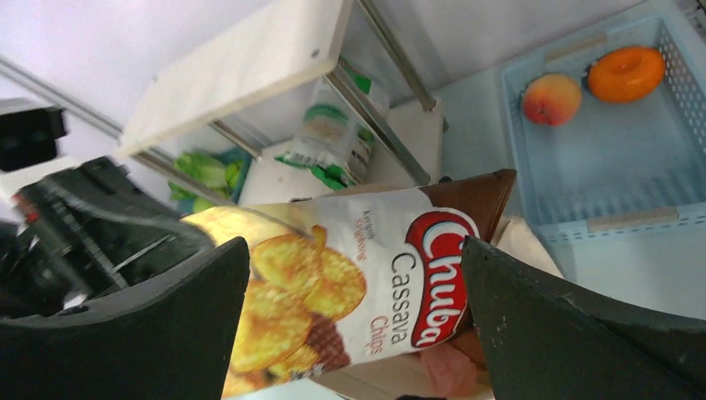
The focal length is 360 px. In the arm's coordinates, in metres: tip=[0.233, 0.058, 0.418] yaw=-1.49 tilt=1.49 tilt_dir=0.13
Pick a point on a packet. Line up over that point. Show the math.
Packet: at (356, 291)
Where the gripper would land: (537, 371)
Offset right in the picture ≈ -0.060 m
Offset up in the picture ≈ 0.019 m
Picture right, in the arm's axes = (cos(yaw), sin(yaw)) = (cos(-1.49), sin(-1.49)) = (0.081, -0.997)
Picture up, in the arm's axes = (-sin(yaw), cos(yaw)) = (0.997, 0.081)
Move = offset right × picture right + offset up × picture up = -0.060 × (0.081, -0.997) + 0.019 × (0.997, 0.081) = (0.014, 0.061) m
New position = tip + move = (0.233, 0.058) + (0.014, 0.061) = (0.247, 0.119) m
Length of the move = √(0.014² + 0.061²) = 0.063 m
Lined up to begin with (within 0.02 m)? 0.063 ≥ 0.02, so no
